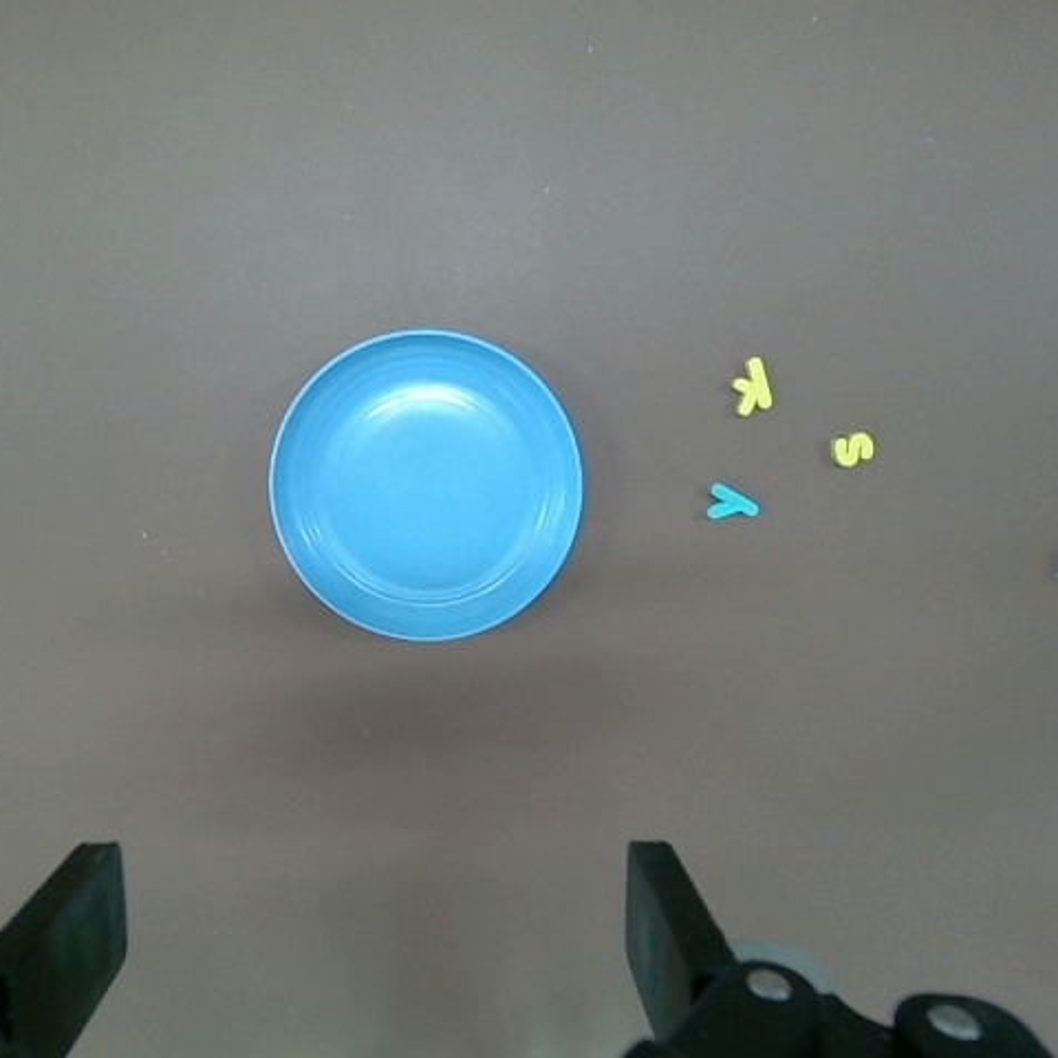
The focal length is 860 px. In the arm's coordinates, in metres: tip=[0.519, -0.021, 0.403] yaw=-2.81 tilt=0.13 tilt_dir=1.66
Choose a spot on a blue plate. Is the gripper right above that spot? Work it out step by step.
Blue plate: at (426, 486)
Spot straight below the gripper: (435, 504)
Offset right in the picture ~ -0.005 m
Offset up in the picture ~ 0.012 m
Picture right, in the arm's axes = (cos(yaw), sin(yaw)) = (cos(-2.81), sin(-2.81)) = (-0.946, -0.326)
Picture up, in the arm's axes = (-sin(yaw), cos(yaw)) = (0.326, -0.946)
Move = offset right * picture right + offset up * picture up = -0.005 * (-0.946, -0.326) + 0.012 * (0.326, -0.946) = (0.009, -0.010) m
Goal = tip + move = (0.519, -0.021) + (0.009, -0.010) = (0.528, -0.031) m
Distance to move = sqrt(0.009**2 + (-0.010)**2) = 0.013 m
Lined up (within 0.02 m)? 0.013 < 0.02, so yes
